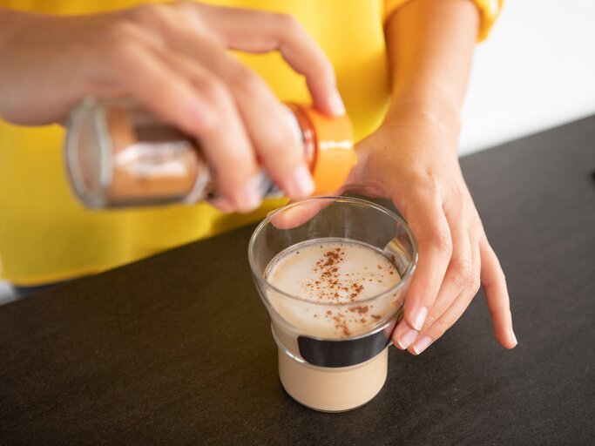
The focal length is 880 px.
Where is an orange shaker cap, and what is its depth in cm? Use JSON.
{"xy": [330, 150], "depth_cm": 39.6}
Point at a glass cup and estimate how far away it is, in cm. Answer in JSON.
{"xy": [313, 338], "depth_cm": 44.8}
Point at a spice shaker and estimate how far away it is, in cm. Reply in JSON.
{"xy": [178, 158], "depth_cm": 36.4}
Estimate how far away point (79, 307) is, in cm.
55.3
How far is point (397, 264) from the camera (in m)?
0.495
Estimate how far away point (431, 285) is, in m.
0.473
